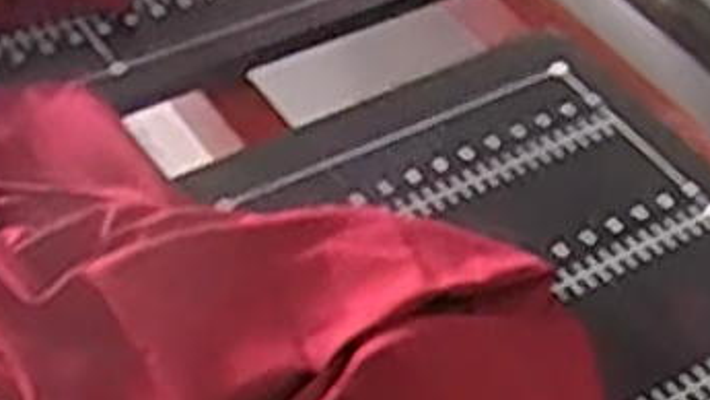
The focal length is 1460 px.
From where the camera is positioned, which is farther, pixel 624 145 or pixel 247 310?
pixel 624 145

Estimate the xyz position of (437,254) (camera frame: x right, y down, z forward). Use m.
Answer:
(0.047, 0.031, 0.826)

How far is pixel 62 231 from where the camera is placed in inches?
33.69

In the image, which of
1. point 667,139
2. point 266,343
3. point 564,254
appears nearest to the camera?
point 266,343

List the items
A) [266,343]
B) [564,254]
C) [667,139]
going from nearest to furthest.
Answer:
[266,343] → [564,254] → [667,139]

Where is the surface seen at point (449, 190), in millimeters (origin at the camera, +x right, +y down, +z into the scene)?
(59, -6, 908)

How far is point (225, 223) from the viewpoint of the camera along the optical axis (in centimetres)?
84.1

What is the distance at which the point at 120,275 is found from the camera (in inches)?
30.87

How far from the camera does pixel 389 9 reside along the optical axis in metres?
1.086

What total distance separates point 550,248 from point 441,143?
11.4 cm

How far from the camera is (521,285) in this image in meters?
0.820

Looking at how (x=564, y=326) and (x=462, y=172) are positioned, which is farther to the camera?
(x=462, y=172)

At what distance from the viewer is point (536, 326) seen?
2.633ft

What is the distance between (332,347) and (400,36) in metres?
0.368

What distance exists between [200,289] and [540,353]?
0.186 m

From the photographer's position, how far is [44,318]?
778mm

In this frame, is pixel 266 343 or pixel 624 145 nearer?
pixel 266 343

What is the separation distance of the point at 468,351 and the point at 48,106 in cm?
33.3

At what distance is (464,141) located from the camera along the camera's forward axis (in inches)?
37.09

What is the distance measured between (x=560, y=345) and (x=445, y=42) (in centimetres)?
34.6

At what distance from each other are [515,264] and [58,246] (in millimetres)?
259

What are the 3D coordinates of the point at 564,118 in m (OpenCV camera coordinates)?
(0.138, -0.054, 0.959)

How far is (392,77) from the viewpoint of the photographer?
1.069m
